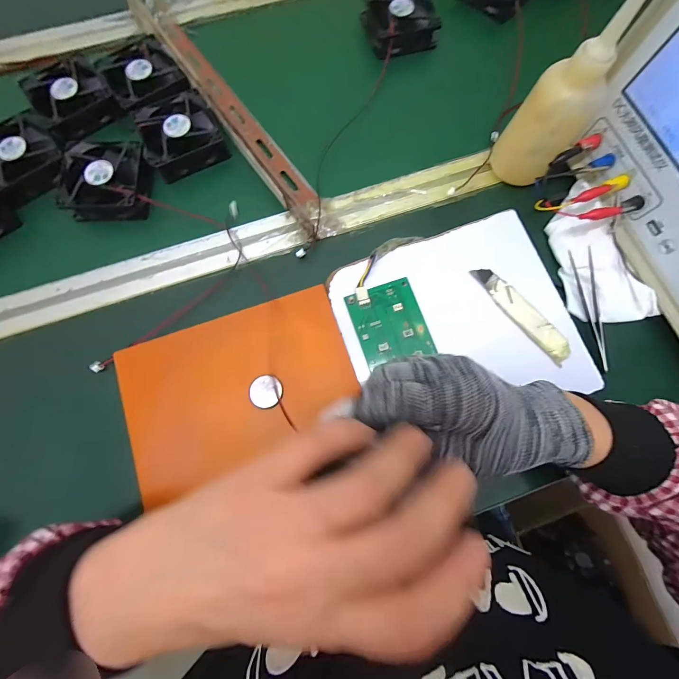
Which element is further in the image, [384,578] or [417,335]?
[417,335]

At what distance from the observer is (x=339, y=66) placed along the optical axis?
46.9 centimetres

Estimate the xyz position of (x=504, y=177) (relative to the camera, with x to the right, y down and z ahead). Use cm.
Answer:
(18.2, -17.9, 34.3)

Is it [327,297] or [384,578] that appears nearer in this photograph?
[384,578]

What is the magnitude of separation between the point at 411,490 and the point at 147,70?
1.629 ft

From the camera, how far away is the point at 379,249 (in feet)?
0.997

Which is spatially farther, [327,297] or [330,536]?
[327,297]

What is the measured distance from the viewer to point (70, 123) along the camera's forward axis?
1.174 ft

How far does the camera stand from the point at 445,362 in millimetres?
186

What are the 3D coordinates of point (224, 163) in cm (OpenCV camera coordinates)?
(-13.4, -20.5, 36.3)

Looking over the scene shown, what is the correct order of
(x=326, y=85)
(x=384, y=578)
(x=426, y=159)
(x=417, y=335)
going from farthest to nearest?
(x=326, y=85), (x=426, y=159), (x=417, y=335), (x=384, y=578)

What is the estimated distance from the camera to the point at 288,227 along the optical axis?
1.101 ft

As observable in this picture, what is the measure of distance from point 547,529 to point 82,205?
3.669ft

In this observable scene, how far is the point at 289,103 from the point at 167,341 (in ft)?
1.407

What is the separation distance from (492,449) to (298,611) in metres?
0.124

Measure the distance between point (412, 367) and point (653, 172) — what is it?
11.77 inches

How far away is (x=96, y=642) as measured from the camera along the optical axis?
12.9cm

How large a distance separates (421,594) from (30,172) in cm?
49.6

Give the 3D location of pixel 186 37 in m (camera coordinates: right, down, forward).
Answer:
(-0.192, -0.379, 0.390)

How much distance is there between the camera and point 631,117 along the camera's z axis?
0.906 feet

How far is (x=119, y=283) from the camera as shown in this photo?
0.316 metres

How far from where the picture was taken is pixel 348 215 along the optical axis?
0.339 m

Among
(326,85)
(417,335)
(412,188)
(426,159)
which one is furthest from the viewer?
(326,85)
